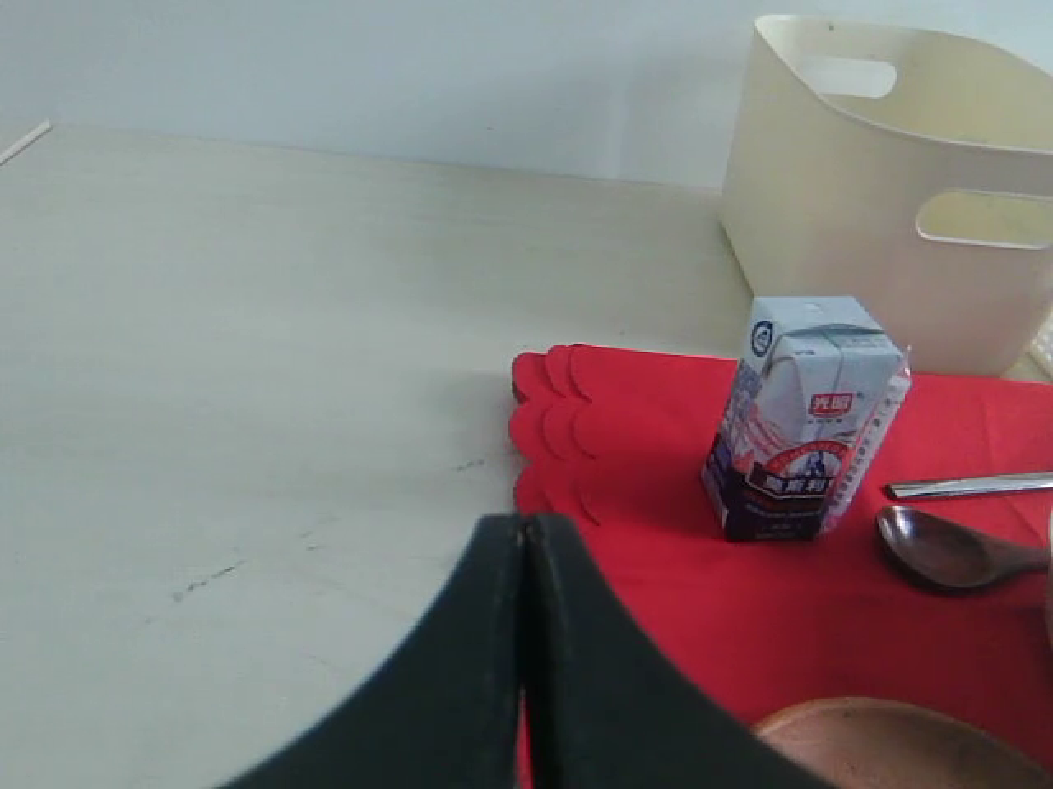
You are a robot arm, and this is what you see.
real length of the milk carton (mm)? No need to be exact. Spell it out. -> One hundred six millimetres
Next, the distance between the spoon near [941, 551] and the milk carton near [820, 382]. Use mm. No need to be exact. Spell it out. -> One hundred eighteen millimetres
